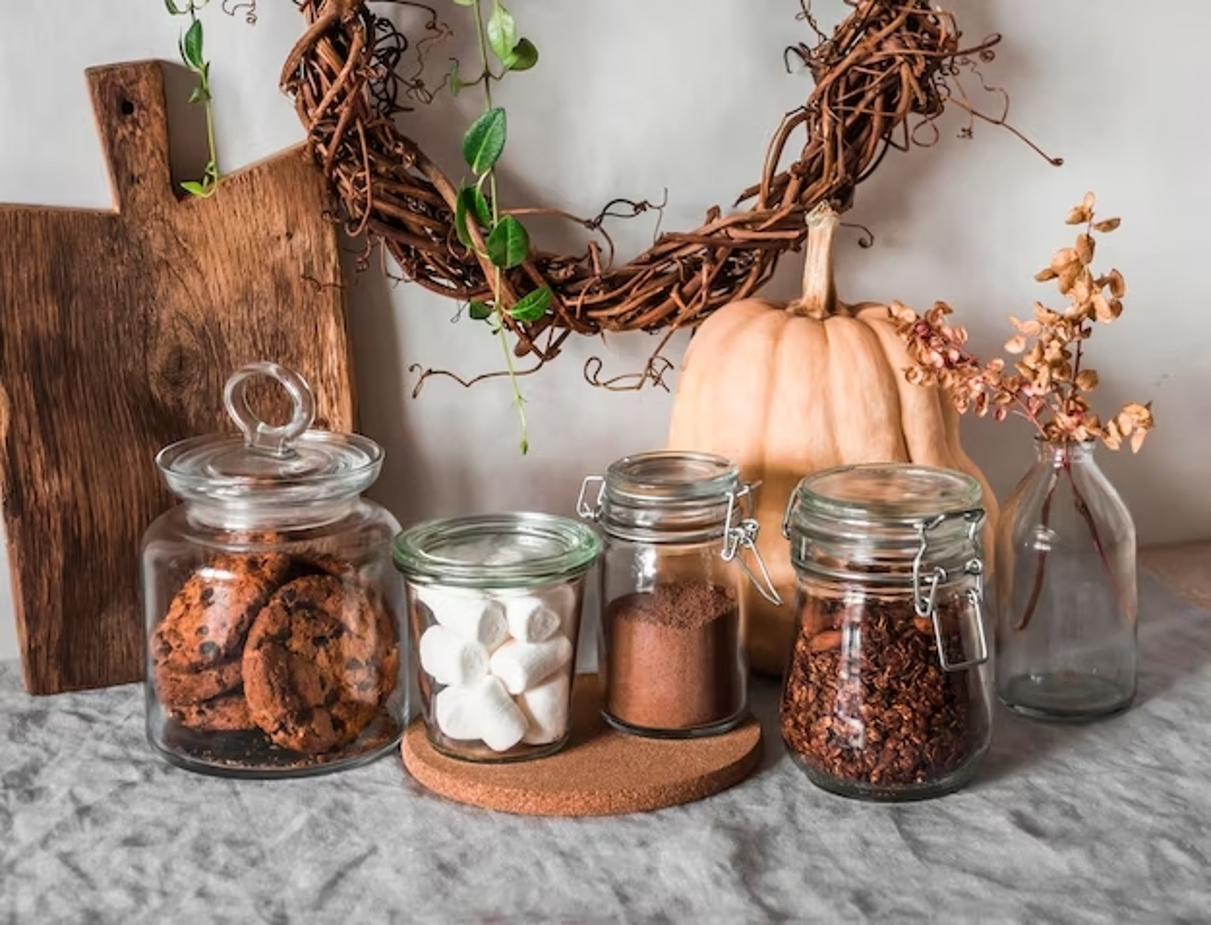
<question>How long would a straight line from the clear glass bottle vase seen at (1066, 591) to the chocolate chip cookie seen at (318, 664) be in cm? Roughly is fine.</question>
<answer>39</answer>
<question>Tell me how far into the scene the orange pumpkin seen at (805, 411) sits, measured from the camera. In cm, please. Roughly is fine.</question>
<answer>117</answer>
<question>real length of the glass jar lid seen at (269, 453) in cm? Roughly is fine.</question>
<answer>11</answer>
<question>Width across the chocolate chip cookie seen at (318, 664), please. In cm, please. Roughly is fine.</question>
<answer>8</answer>
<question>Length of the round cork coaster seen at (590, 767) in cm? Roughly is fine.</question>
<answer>16</answer>
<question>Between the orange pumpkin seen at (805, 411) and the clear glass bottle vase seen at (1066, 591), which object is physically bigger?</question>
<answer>orange pumpkin</answer>
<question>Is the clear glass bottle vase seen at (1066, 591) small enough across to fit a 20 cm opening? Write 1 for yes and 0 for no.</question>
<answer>1</answer>
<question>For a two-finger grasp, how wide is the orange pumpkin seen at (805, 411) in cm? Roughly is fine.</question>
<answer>15</answer>
